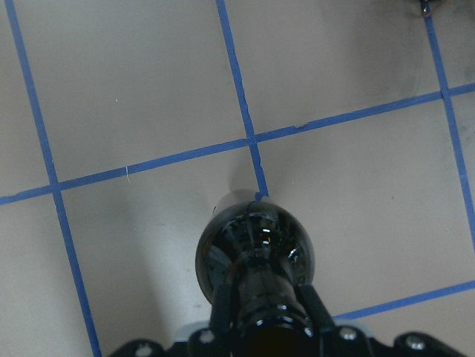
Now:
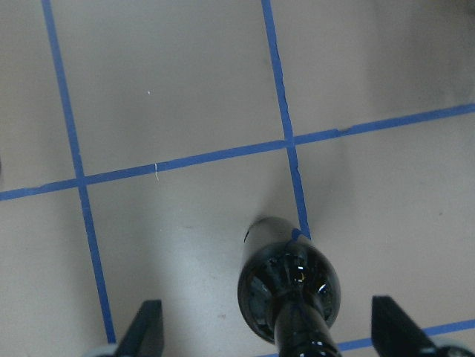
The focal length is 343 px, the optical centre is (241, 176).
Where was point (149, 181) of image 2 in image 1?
[121, 184]
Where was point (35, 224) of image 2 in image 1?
[13, 231]
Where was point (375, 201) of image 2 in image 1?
[333, 191]
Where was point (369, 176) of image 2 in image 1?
[325, 168]
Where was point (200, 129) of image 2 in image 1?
[167, 132]
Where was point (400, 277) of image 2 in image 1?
[359, 258]
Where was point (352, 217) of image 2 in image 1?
[313, 206]
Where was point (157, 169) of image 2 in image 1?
[128, 172]
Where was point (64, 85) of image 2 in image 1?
[34, 96]
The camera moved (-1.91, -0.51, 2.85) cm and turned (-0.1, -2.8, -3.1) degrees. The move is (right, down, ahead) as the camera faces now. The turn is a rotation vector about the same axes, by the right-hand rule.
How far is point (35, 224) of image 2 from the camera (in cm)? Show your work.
In image 1: (13, 231)
Lens distortion: small
With the camera's turn undone = (13, 231) rotated by (0.1, 2.8, 3.1) degrees = (34, 217)
Disparity in y = 217 - 224 = -7 px, too small to triangulate
Estimated depth ≈ 39.3 cm
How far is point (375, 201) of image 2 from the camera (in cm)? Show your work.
In image 1: (333, 191)
Lens distortion: small
With the camera's turn undone = (333, 191) rotated by (0.1, 2.8, 3.1) degrees = (350, 196)
Disparity in x = 350 - 375 = -25 px
Pixels from centre = 350 - 241 = 109 px
Depth = (focal length * move right - pixels from centre * move ahead) / disparity = (343 * (-1.91) - 109 * 2.85) / (-25) = (-655.13 - 310.65) / (-25) = -965.78 / (-25) = 38.6 cm
